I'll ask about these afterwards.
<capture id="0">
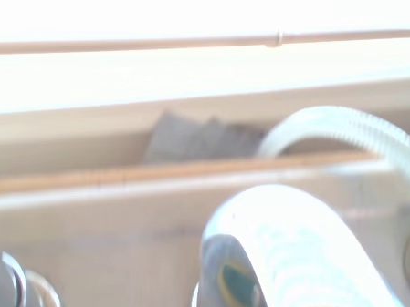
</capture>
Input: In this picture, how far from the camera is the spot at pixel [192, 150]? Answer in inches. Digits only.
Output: 19.2
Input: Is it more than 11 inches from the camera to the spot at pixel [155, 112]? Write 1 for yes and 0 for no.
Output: 1
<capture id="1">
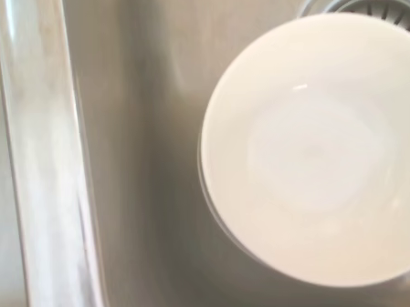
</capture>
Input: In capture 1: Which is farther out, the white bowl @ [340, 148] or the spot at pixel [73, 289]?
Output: white bowl @ [340, 148]
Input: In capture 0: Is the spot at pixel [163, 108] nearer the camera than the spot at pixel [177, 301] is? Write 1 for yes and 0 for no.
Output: 0
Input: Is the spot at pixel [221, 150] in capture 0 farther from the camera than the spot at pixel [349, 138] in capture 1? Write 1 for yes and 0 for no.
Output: 1
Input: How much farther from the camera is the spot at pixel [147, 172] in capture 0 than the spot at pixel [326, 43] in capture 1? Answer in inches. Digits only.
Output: 5.4
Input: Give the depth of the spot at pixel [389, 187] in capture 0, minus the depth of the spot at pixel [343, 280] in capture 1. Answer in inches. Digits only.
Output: 6.9
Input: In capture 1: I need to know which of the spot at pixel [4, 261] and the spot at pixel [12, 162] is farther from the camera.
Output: spot at pixel [4, 261]
